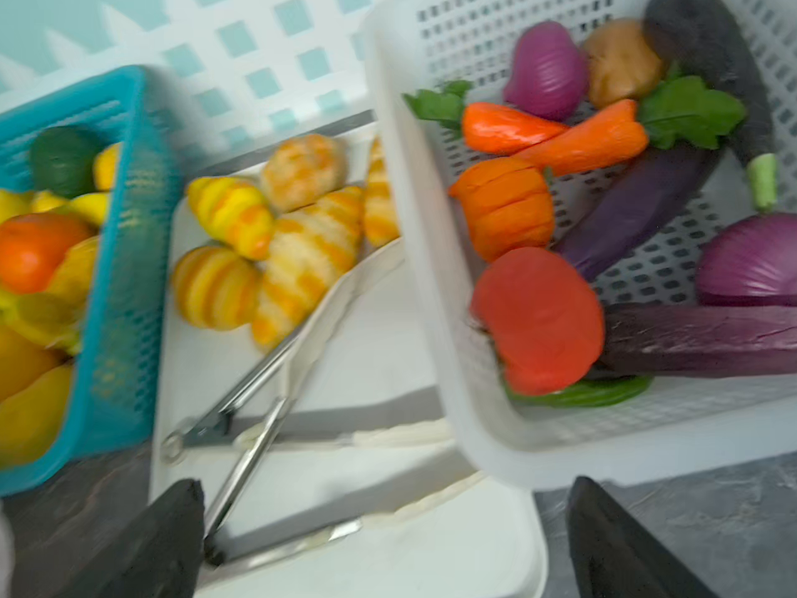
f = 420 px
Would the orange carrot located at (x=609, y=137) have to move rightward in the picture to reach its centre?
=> no
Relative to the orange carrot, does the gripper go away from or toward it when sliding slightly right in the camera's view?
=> toward
